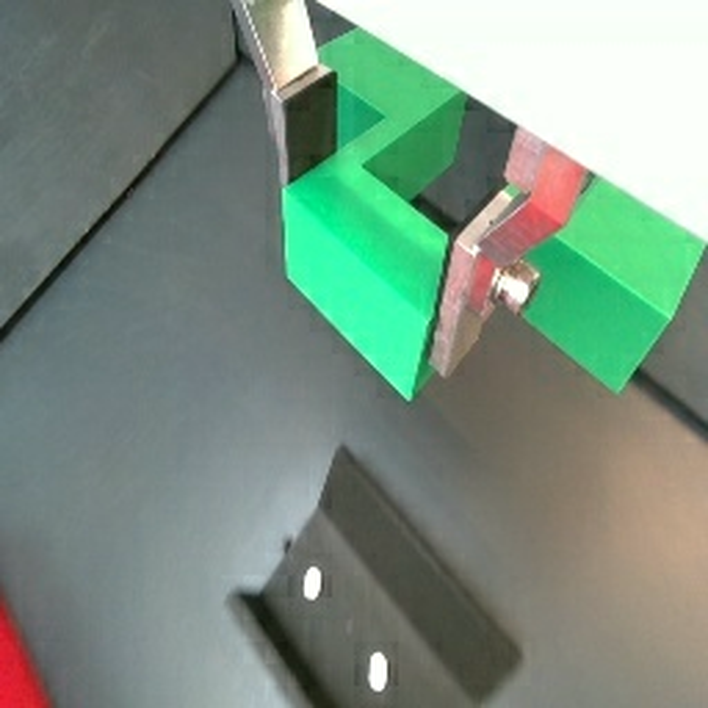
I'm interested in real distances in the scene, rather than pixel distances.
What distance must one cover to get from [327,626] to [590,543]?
156 millimetres

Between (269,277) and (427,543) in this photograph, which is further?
(269,277)

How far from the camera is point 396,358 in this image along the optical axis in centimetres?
14.6

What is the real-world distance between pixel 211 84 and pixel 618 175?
40.7 centimetres

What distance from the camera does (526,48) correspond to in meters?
0.066

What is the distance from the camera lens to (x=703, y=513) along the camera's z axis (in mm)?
243

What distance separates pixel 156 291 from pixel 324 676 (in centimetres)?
24.7

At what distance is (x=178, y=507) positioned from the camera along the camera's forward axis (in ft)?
0.955

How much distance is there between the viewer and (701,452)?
253 millimetres

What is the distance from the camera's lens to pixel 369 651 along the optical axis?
0.796ft

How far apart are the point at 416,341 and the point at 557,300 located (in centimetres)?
6.5

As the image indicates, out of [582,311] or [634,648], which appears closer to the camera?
[582,311]

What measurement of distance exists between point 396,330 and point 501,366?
0.557ft

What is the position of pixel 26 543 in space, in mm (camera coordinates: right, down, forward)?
(-224, 98, 300)

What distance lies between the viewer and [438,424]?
0.281m

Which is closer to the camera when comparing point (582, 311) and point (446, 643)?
point (582, 311)

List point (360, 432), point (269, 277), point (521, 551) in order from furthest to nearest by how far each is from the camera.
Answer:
point (269, 277) → point (360, 432) → point (521, 551)

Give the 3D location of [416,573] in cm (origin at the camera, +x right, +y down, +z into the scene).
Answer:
(3.8, 8.7, 23.1)

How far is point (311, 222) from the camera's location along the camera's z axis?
0.496 ft

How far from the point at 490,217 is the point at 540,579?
7.73 inches

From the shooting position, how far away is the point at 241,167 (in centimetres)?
37.2

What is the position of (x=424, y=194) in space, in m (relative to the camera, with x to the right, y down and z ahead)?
(0.059, -0.091, 0.323)

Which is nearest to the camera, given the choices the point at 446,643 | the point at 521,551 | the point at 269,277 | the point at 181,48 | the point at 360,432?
the point at 446,643
